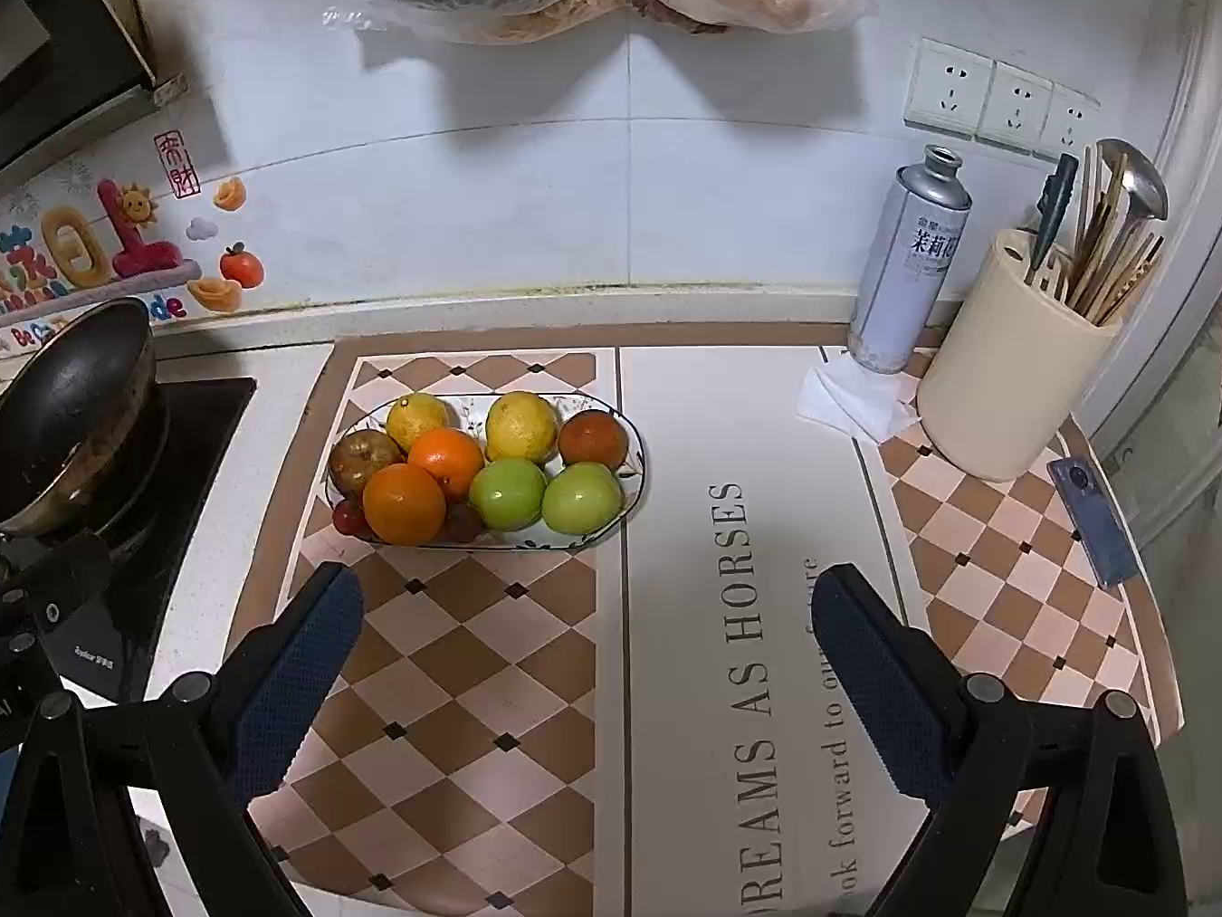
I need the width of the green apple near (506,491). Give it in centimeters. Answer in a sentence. The true width of the green apple near (506,491) is 5.7 cm.
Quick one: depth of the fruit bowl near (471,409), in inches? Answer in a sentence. Along the camera's viewing axis, the fruit bowl near (471,409) is 20.4 in out.
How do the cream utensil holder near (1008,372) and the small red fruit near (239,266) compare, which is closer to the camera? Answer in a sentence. When the cream utensil holder near (1008,372) and the small red fruit near (239,266) are compared by distance to the camera, the closer is the cream utensil holder.
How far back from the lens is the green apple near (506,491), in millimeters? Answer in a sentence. The green apple near (506,491) lies at roughly 416 mm from the camera.
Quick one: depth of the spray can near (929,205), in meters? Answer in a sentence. The spray can near (929,205) has a depth from the camera of 0.405 m.
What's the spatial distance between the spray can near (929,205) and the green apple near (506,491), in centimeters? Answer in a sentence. The actual distance between the spray can near (929,205) and the green apple near (506,491) is close to 43.8 cm.
